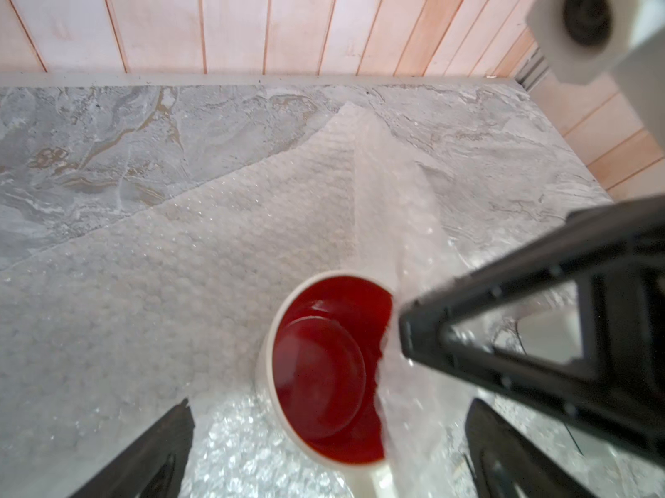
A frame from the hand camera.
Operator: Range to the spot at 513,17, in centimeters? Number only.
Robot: 44.8
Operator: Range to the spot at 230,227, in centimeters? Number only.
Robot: 22.7
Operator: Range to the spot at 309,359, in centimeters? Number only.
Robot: 20.3
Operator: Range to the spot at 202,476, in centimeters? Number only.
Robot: 15.7
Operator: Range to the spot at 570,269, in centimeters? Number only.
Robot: 7.7
